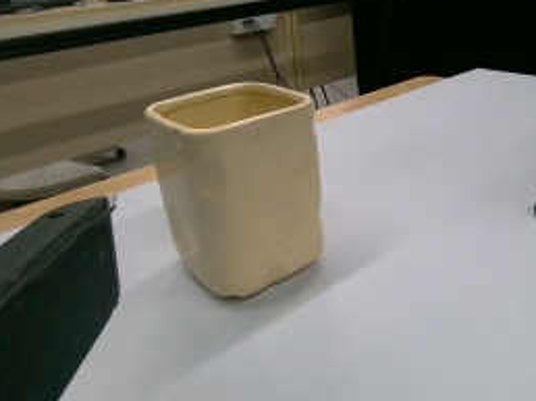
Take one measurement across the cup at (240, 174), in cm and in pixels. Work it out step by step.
Actual size ≈ 13.2 cm
Opposite edges: (225, 86), (261, 289)
Size in pixels = √((261 - 225)² + (289 - 86)²) = 206 px
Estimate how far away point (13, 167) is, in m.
1.337
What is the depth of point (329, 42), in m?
1.881
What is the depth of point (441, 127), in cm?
50.2
